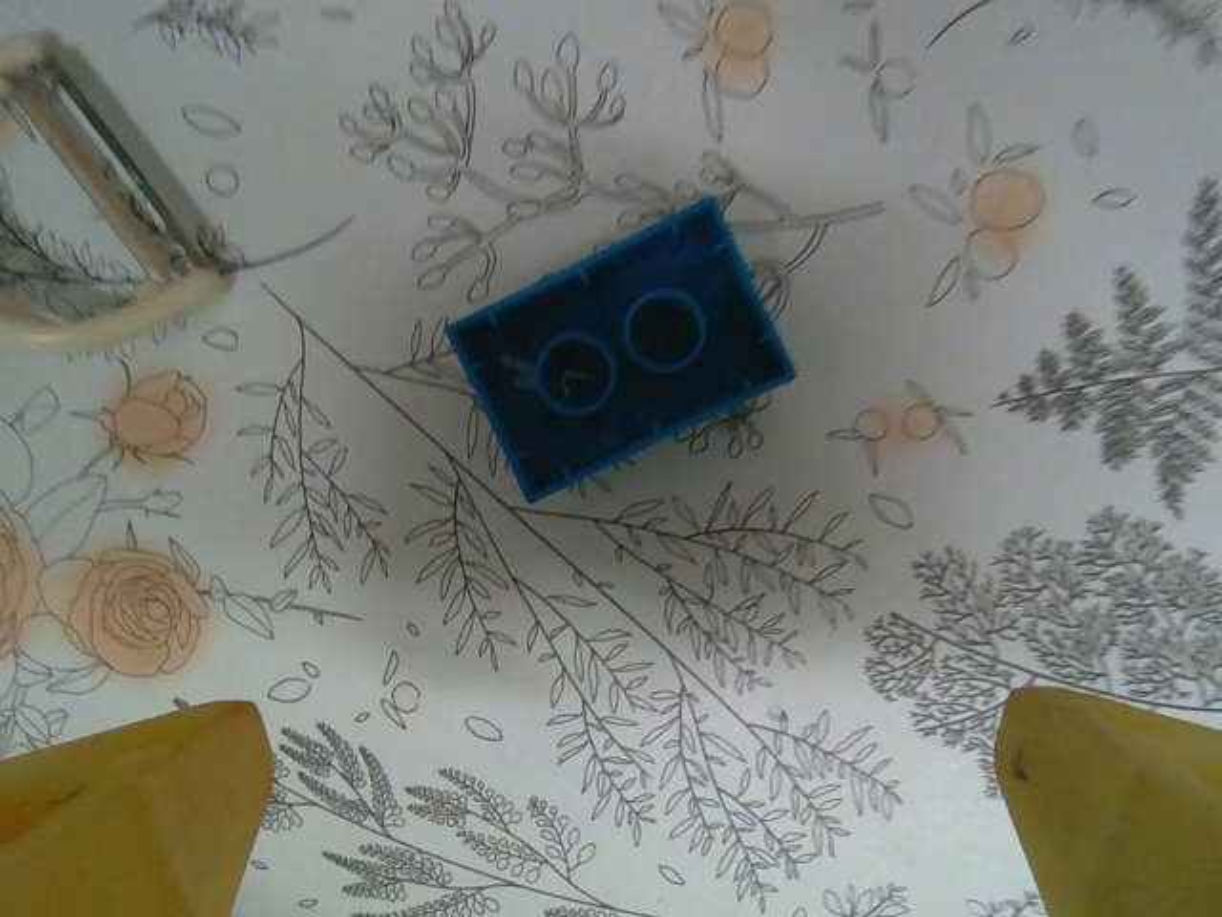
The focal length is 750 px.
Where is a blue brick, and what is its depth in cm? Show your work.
Pixel: (634, 344)
Edge pixels: (488, 413), (754, 287)
Apparent size = √((754 - 488)² + (413 - 287)²) = 294 px
Physical size ≈ 4.7 cm
Depth = focal length × physical size / apparent size = 750 × 4.7 / 294 = 12.0 cm
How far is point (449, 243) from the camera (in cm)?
14.2
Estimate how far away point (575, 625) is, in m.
0.144
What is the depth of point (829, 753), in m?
0.143
